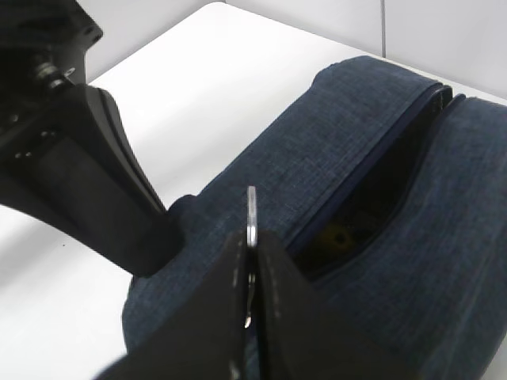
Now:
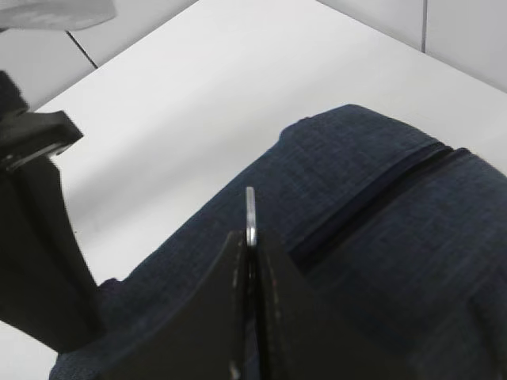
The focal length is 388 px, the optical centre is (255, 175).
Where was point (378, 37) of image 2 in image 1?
[342, 49]
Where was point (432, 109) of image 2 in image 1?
hidden
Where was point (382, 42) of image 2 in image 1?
[346, 52]
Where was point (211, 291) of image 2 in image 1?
on the gripper
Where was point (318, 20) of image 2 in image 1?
[285, 39]
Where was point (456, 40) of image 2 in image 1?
[413, 43]
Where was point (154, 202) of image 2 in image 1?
hidden
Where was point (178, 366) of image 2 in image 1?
on the gripper
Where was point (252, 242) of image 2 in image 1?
on the gripper
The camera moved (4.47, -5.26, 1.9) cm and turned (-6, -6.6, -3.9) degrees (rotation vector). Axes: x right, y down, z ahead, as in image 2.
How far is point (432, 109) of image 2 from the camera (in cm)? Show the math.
In image 1: hidden, so can't triangulate
Estimated depth ≈ 42.5 cm
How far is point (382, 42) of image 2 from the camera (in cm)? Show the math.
In image 1: (346, 52)
Lens distortion: small
Corrected for the turn = (346, 52) rotated by (6, 6.6, 3.9) degrees = (410, 9)
Shift in y = 9 - 42 = -33 px
Pixels from centre = 9 - 175 = -166 px
Depth = (focal length · move down - pixels from centre · move ahead) / shift = (388 · (-5.26) - (-166) · 1.9) / (-33) = (-2040.88 - (-315.4)) / (-33) = -1725.48 / (-33) = 52.3 cm
